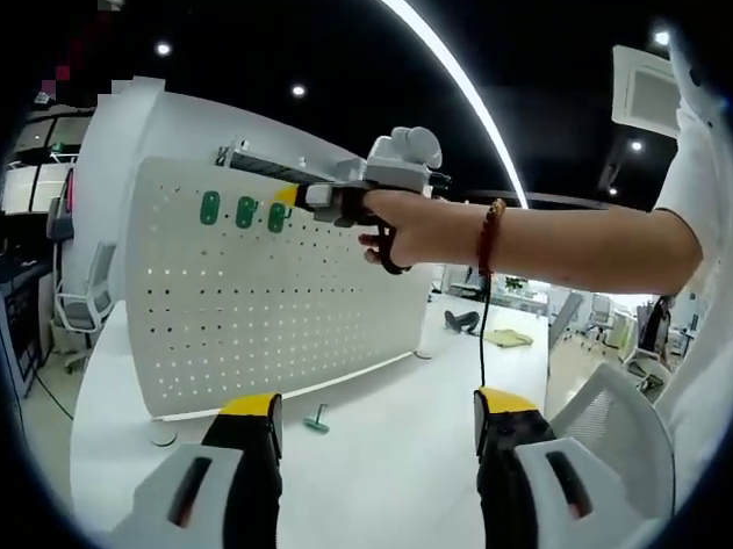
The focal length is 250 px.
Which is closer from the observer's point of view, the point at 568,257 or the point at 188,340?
the point at 568,257

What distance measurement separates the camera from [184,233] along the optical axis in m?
0.246

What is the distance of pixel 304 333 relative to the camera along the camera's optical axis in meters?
0.416

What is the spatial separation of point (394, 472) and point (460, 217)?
1.062 feet

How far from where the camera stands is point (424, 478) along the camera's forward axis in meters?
0.239

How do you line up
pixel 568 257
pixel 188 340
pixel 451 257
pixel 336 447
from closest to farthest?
pixel 568 257
pixel 451 257
pixel 188 340
pixel 336 447

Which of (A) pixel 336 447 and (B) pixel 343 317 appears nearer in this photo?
(A) pixel 336 447

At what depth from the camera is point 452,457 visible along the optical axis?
28.0 cm

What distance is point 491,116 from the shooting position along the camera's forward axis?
1852 millimetres

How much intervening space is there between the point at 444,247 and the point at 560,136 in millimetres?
3685

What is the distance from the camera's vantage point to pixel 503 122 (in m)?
2.391

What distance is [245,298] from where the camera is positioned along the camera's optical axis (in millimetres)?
327

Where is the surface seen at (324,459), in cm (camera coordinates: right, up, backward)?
(-6.0, -25.5, -26.6)

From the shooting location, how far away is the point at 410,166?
22.4 centimetres

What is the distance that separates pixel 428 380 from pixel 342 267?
0.346 metres

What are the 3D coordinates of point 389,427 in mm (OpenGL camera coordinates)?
(38, -260, -357)

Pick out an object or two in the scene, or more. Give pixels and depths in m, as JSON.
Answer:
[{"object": "table", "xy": [390, 460], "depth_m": 0.277}, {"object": "white pegboard", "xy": [274, 297], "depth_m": 0.363}]

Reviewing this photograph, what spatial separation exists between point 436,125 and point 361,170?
131.9cm
